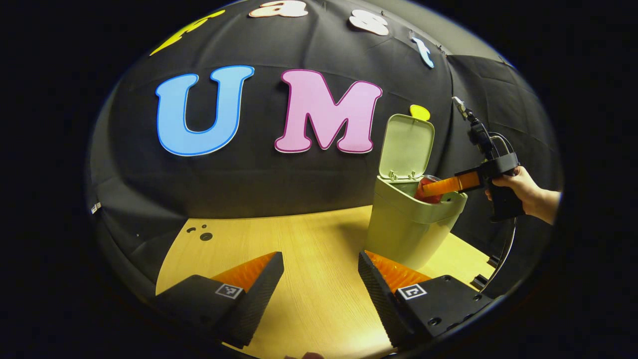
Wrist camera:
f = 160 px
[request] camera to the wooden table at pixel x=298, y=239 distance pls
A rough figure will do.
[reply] about 52 cm
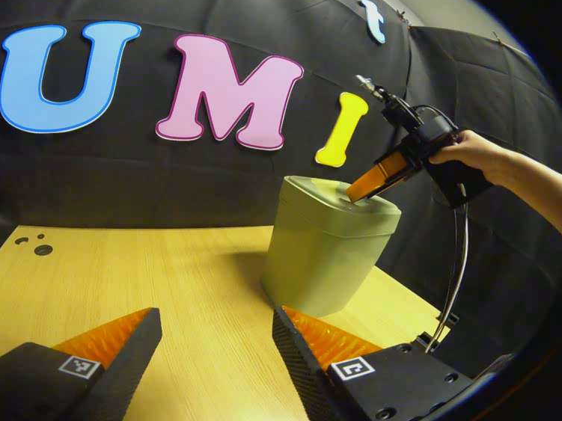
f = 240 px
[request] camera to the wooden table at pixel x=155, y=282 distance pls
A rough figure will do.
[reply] about 44 cm
